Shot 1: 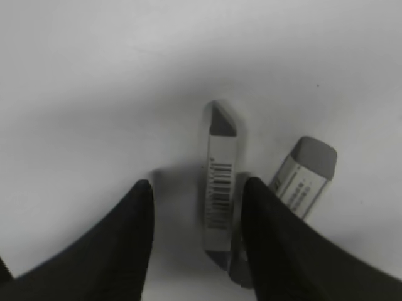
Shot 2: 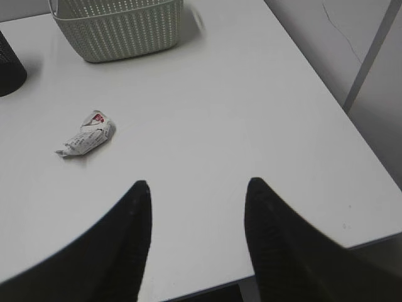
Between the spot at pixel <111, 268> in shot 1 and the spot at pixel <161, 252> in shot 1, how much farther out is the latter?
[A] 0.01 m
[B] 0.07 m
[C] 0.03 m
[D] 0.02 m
[B]

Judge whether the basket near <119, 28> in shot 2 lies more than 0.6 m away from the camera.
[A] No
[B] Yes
[A]

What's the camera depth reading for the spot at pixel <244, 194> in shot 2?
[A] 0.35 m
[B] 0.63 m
[A]

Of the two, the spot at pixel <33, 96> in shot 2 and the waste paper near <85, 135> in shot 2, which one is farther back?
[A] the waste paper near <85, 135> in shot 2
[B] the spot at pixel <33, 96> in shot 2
[B]

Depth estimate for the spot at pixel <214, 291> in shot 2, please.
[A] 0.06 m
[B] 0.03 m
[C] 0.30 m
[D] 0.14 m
[C]

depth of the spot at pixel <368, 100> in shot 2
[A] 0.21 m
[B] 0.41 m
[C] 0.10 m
[B]

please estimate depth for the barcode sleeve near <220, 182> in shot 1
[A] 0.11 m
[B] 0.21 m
[A]

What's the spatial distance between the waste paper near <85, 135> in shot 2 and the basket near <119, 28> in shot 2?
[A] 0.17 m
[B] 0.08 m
[A]

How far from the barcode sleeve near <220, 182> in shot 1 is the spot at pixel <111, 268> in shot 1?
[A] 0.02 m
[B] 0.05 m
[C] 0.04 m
[B]

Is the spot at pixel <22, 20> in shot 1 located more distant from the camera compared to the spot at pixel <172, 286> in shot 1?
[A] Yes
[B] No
[B]

